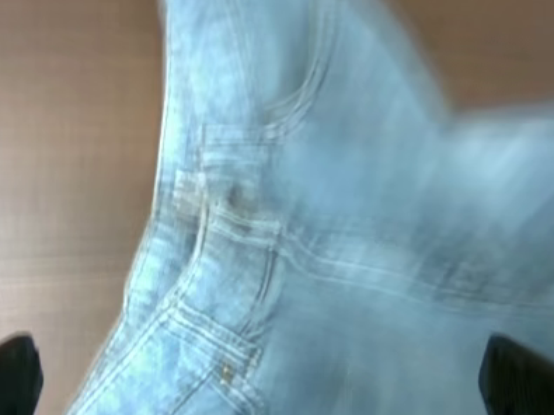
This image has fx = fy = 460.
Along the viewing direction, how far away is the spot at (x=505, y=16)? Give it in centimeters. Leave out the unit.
32.3
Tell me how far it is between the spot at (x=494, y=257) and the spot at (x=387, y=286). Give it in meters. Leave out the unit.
0.077
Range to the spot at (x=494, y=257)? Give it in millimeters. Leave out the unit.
303
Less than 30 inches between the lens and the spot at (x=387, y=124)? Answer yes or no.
yes
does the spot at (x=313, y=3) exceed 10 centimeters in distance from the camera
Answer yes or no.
yes
